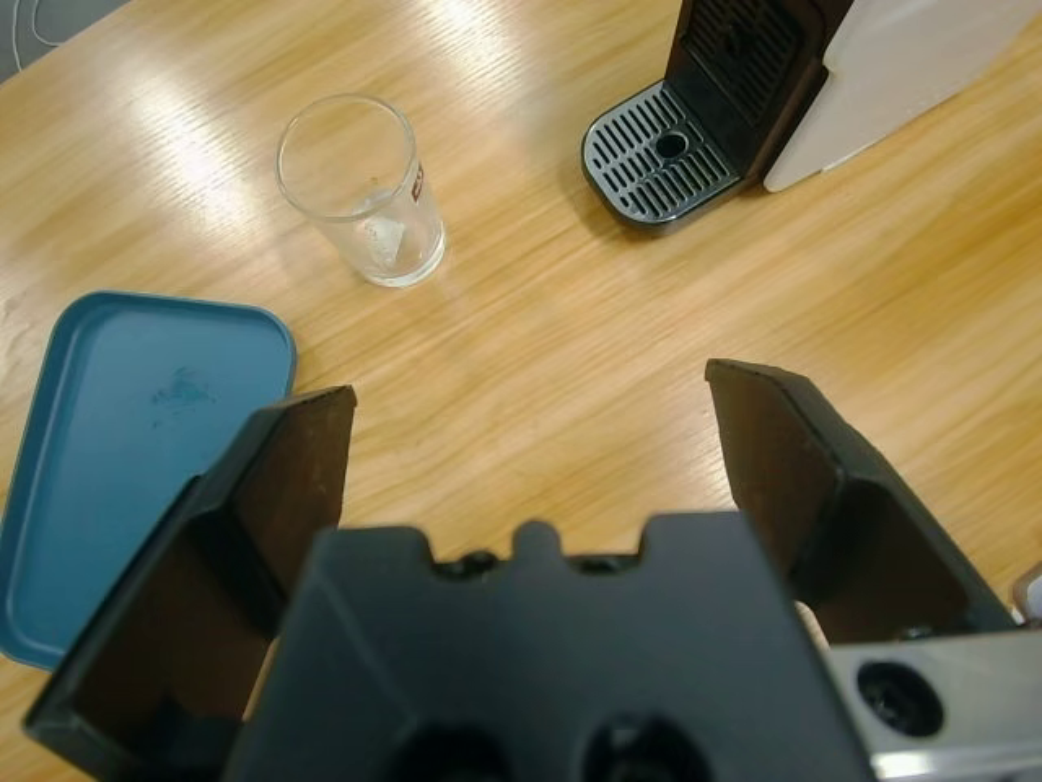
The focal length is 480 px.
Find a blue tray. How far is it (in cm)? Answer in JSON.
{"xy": [150, 383], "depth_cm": 31.5}
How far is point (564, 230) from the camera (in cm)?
31.8
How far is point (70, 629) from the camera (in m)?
0.291
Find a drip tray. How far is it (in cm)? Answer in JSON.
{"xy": [656, 166], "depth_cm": 29.5}
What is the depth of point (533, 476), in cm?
29.4
